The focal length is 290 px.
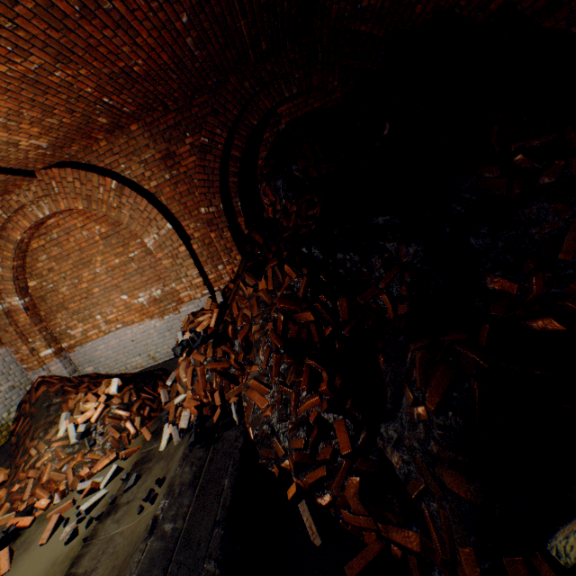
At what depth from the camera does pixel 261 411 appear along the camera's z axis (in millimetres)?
3287

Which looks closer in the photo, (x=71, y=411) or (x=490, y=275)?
(x=490, y=275)

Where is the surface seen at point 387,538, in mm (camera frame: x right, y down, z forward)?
(714, 1798, 2066)

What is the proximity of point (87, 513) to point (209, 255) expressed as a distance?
414cm

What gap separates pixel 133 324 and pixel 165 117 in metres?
4.16

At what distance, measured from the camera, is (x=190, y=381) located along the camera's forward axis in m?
4.48

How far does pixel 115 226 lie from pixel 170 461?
175 inches

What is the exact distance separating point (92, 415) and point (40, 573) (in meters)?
2.29

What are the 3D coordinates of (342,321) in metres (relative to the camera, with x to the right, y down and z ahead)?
(0.63, 0.39, 3.34)

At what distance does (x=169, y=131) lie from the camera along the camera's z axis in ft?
16.1

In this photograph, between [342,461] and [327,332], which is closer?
[342,461]

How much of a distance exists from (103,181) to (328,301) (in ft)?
14.8

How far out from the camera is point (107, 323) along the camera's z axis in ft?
20.7

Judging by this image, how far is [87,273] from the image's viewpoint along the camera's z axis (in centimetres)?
601

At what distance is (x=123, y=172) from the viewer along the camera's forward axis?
5113mm

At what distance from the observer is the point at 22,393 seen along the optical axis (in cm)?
601

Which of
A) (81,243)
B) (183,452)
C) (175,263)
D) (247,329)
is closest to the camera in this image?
(183,452)

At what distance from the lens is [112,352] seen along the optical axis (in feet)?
21.4

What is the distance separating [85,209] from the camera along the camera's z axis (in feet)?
17.5

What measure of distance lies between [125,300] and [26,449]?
3.03 meters

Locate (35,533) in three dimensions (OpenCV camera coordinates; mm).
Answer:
(-3402, 3305, 3881)

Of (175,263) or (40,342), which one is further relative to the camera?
(40,342)

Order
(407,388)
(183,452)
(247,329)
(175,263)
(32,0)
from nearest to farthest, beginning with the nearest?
(407,388), (32,0), (183,452), (247,329), (175,263)
